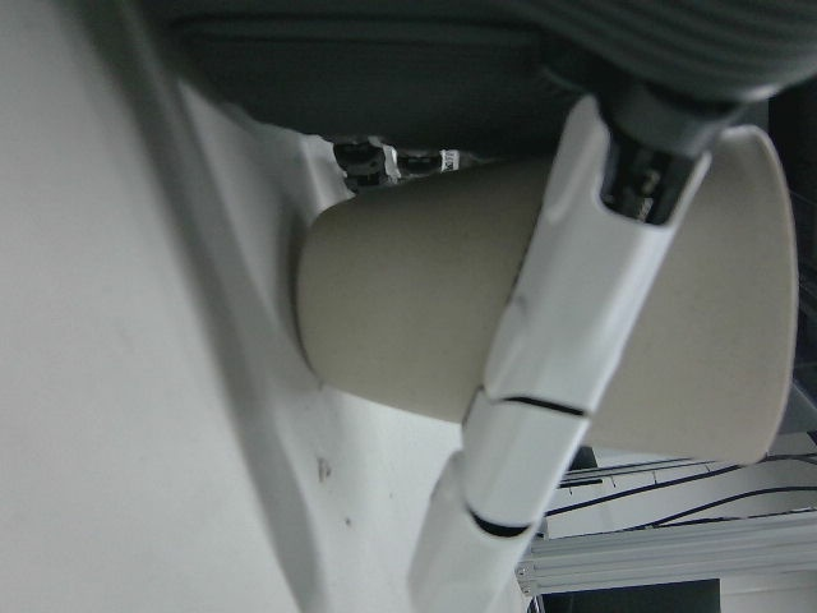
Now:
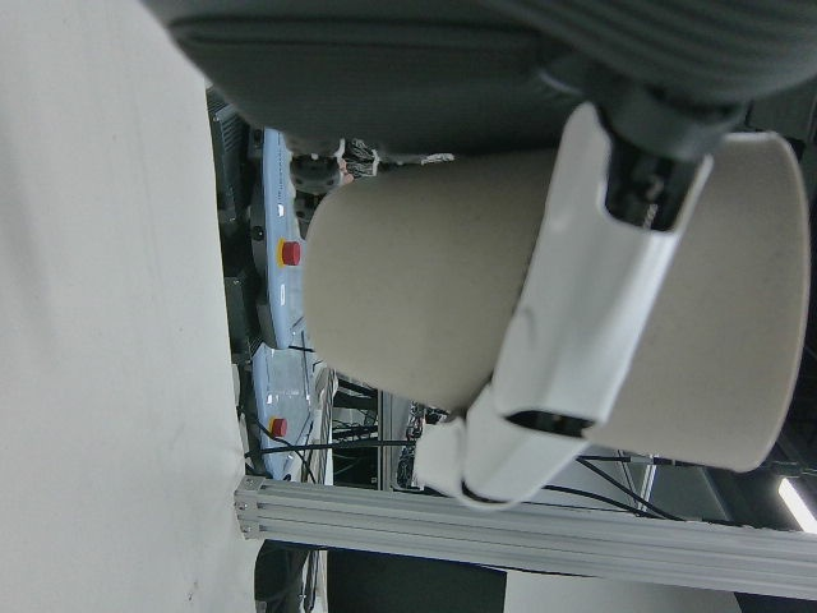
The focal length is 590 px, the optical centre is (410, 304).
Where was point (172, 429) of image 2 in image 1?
hidden
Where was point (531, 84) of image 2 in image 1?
on the gripper
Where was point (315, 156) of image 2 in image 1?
moved
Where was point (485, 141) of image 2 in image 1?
on the gripper
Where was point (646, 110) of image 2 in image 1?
on the gripper
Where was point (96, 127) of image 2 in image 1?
hidden
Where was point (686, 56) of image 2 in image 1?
on the gripper
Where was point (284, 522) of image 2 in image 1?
[560, 576]
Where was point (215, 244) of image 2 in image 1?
hidden
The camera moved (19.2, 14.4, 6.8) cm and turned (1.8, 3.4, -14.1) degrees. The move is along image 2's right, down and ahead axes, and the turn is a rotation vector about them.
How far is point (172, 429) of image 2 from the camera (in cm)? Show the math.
Same point in image 1: hidden, so can't triangulate
Depth by eye ≈ 50.5 cm
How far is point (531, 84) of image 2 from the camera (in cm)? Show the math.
Same point in image 1: it moves with the camera, so can't triangulate
Depth by eye ≈ 7.9 cm
